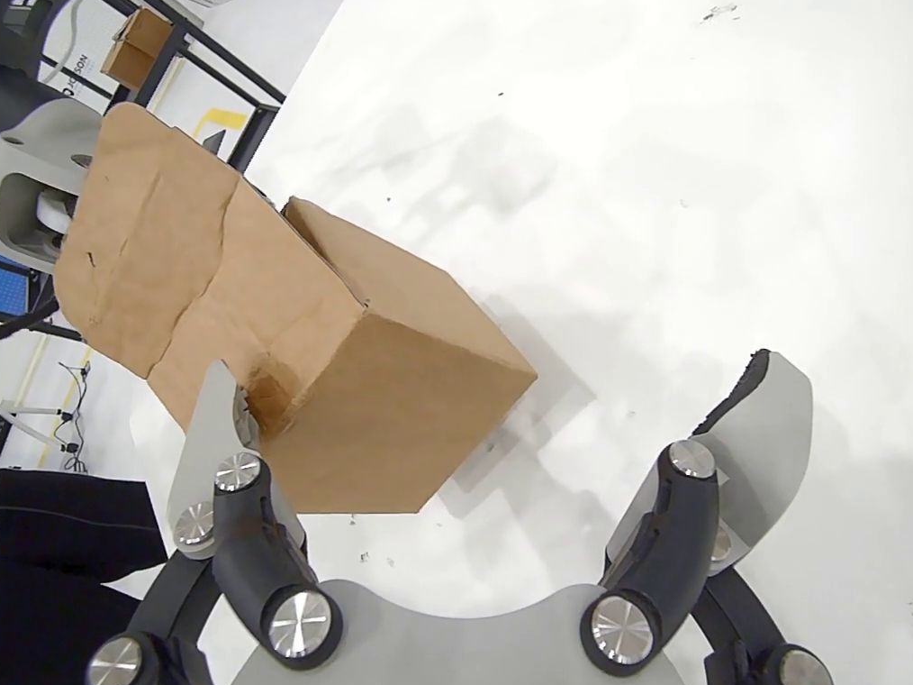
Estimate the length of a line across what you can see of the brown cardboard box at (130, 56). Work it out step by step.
True span ≈ 16.7 cm
Edge pixels: (117, 80), (154, 14)
Span in pixels = √((154 - 117)² + (80 - 14)²) = 76 px
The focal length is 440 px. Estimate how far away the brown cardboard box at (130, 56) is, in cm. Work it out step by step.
Distance from the camera = focal length × true span / span in pixels = 440 × 16.7 / 76 = 96.7 cm
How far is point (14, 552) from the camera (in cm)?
50.4
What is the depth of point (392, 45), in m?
0.343
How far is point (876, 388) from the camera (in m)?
0.124
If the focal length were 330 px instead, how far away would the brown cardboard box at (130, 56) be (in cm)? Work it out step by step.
Distance from the camera = focal length × true span / span in pixels = 330 × 16.7 / 76 = 72.5 cm
